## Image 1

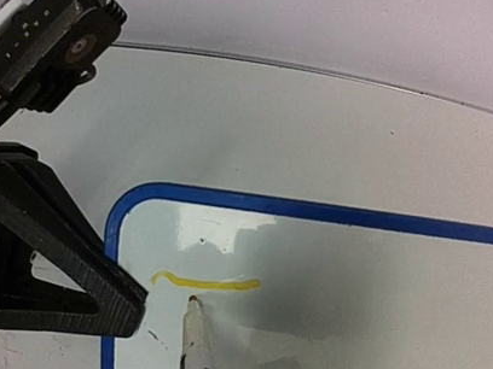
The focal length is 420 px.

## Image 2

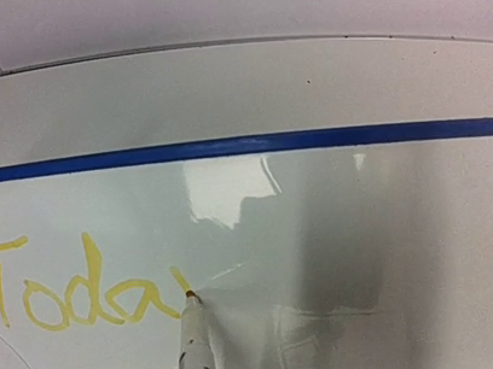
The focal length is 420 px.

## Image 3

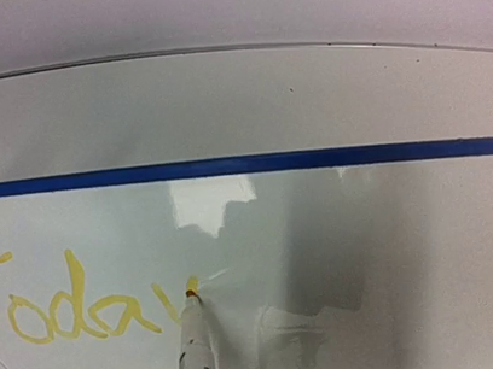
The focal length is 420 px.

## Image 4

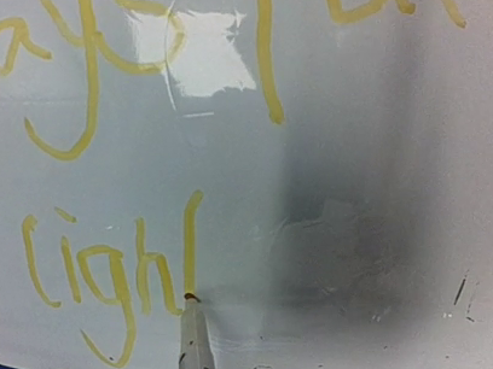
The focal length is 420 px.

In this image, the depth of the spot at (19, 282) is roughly 0.148 m.
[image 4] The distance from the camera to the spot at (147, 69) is 0.109 m.
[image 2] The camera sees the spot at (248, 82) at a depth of 0.500 m.
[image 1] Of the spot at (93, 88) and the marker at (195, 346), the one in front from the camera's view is the marker at (195, 346).
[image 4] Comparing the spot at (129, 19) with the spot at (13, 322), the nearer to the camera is the spot at (129, 19).
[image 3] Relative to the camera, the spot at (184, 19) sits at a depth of 0.598 m.
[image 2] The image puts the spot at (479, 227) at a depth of 0.127 m.
